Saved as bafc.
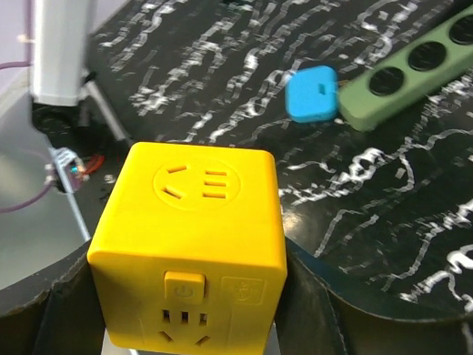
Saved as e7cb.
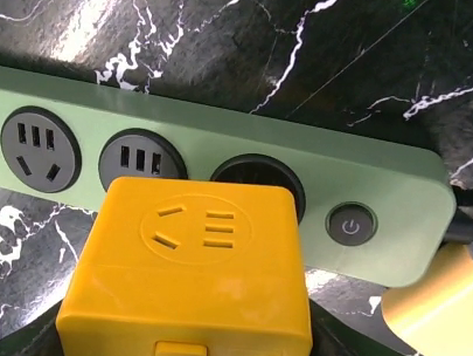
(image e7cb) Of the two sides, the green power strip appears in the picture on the left.
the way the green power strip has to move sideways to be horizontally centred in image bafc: left.
